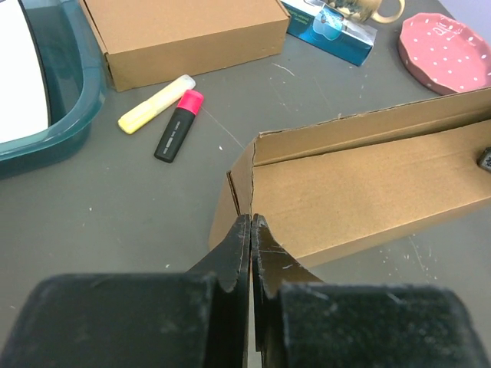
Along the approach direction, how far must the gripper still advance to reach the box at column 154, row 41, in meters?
0.284 meters
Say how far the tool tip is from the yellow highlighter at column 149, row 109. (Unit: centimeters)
28.4 centimeters
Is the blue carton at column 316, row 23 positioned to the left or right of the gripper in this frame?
right
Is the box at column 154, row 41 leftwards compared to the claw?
yes
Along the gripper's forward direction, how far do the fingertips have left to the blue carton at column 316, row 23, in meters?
0.428 meters
